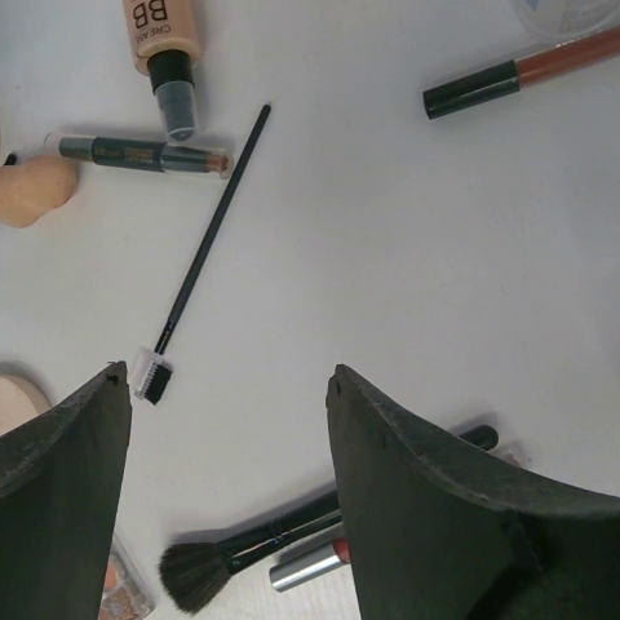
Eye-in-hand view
Prompt: How far in front of the end effector tip, along its axis, is the thin black spoolie brush at 151,375 (meters)?
Response: 0.090

Prompt: Looking at this frame, how far are the fingertips from the tan BB cream bottle (meters)?
Response: 0.206

Prompt: Does the thin black spoolie brush at 151,375 lie on the left-hand or right-hand side of the gripper?
Response: left

